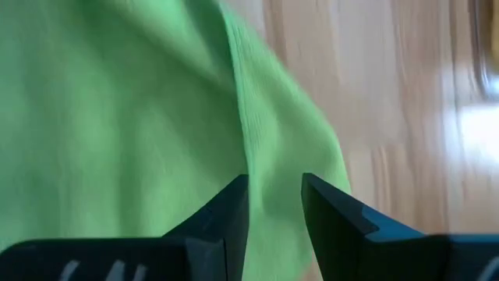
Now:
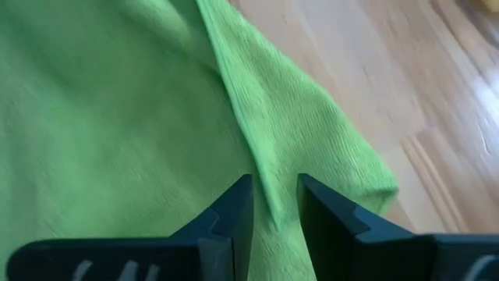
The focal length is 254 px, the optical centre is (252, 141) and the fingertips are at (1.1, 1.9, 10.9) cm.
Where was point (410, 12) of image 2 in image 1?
[429, 32]
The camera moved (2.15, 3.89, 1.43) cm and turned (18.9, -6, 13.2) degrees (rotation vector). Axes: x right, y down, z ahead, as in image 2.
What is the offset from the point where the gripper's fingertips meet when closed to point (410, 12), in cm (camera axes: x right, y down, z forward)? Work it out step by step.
Same point in image 1: (429, 32)
Lens distortion: small
Corrected for the turn = (429, 32) rotated by (-18.9, 6, -13.2) degrees = (429, 79)
Parallax in y = 79 - 12 = 67 px
Pixels from centre = 79 - 141 = -62 px
Depth = (focal length * move down - pixels from centre * move ahead) / parallax = (254 * 3.89 - (-62) * 1.43) / 67 = (988.06 - (-88.66)) / 67 = 1076.72 / 67 = 16.1 cm
Right of the camera ~ 10.2 cm
Down from the camera ~ -8.3 cm
From the fingertips = (right, down, depth) - fingertips = (10.2, -8.3, 16.1) - (1.1, 1.9, 10.9) = (9.1, -10.2, 5.2) cm
If I closed now, would that point be between the fingertips? no
